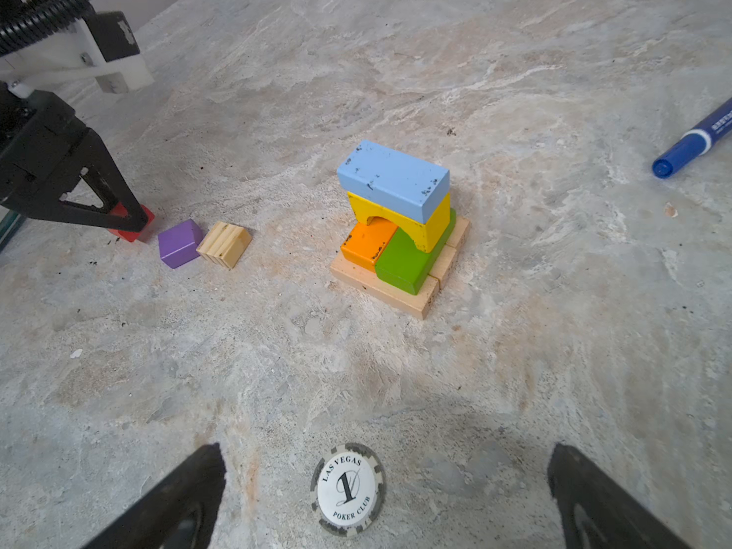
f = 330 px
For someone opposite the camera, to bring the purple cube at 181,238 closer to the round poker chip at 346,494, should I say move it to your right or left?
=> left
From the camera's view, to catch the striped natural cube at 224,244 before it topples sideways into the round poker chip at 346,494, put the support on its left or right side?
=> right
In a horizontally flipped print of this photo, which half, left or right, should you tell a friend to check for the purple cube at 181,238?
=> right
Suppose you list the objects from nearest to farthest relative to the camera. Is the round poker chip at 346,494 listed earlier than the purple cube at 181,238?
=> yes
Suppose the image is cut in two down the middle and only the left piece is saved. Is the striped natural cube at 224,244 in the saved piece?
=> yes
Rotating the picture 90 degrees counterclockwise, which would sit farther right, the purple cube at 181,238 or the round poker chip at 346,494?
=> the round poker chip
